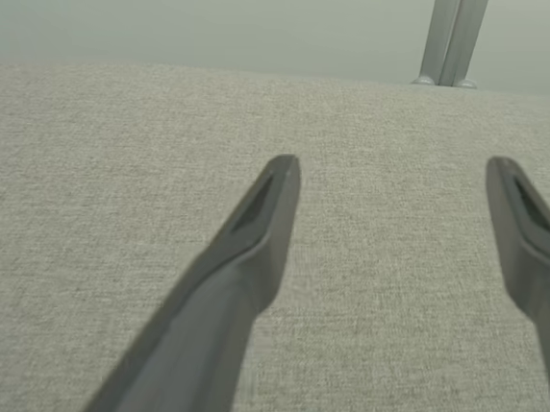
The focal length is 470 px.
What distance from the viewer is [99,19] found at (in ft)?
2.137

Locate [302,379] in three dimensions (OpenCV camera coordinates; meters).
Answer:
(0.011, 0.062, 0.177)

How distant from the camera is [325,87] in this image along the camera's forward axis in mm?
360

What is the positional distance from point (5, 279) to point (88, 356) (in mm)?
54

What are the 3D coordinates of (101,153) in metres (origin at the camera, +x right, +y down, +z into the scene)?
(-0.092, -0.030, 0.276)

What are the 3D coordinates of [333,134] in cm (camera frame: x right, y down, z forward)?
(3.6, -4.5, 29.4)

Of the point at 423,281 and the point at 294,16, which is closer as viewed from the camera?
the point at 423,281

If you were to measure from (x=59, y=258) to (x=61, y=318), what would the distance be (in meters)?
0.031

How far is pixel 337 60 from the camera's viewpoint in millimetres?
664

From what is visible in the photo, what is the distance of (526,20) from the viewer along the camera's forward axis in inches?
23.56

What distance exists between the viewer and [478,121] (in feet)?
1.048

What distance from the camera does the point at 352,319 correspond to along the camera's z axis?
194mm

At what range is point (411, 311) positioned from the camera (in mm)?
196

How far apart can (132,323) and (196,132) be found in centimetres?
13.2

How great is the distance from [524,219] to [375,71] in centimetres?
63.3

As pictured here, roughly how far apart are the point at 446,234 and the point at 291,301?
0.277 feet

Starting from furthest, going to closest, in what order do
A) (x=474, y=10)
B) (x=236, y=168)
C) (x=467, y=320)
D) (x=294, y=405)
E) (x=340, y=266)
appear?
(x=474, y=10) > (x=236, y=168) > (x=340, y=266) > (x=467, y=320) > (x=294, y=405)

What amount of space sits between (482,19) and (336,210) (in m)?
0.522

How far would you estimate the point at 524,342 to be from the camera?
0.183 m

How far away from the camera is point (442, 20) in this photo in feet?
2.007

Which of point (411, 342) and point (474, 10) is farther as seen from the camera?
point (474, 10)

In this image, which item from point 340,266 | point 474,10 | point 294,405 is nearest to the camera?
point 294,405

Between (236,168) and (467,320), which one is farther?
(236,168)
